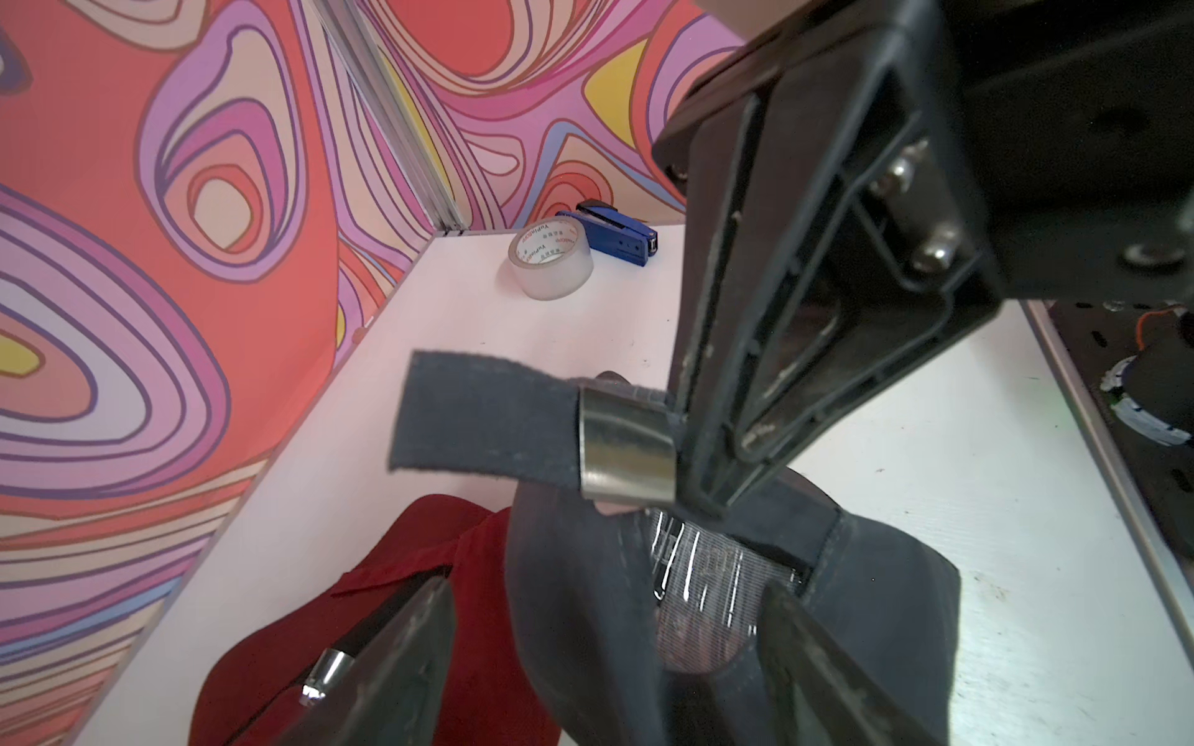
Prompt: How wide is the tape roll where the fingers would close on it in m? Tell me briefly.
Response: Looks like 0.094 m.

